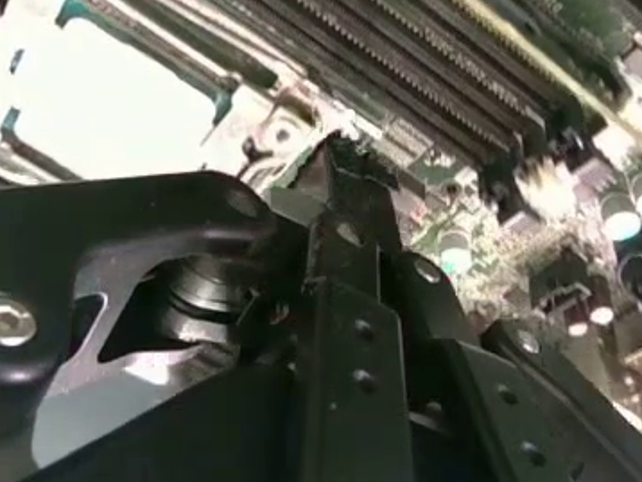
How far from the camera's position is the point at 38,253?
0.079 metres

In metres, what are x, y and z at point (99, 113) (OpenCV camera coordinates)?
(-0.053, -0.030, 0.166)

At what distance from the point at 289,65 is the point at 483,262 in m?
0.079

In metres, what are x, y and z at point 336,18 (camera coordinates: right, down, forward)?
(0.003, -0.047, 0.150)

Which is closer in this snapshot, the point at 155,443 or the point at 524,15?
the point at 155,443

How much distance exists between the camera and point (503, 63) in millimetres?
151

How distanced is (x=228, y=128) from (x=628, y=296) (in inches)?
4.58

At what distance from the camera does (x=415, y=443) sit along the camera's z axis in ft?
0.288

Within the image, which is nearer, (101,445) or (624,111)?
(101,445)

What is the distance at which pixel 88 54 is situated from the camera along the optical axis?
6.13 inches

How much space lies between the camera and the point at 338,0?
0.147 m

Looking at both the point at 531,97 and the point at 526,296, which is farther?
the point at 526,296

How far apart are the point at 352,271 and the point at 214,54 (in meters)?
0.073

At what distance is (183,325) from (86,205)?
2.7 centimetres

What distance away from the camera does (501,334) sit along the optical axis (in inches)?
4.62

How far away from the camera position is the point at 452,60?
15.4cm

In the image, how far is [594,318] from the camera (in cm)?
19.0

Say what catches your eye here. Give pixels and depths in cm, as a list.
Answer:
- cover (264, 124): 16.7 cm
- cpu (110, 90): 16.2 cm
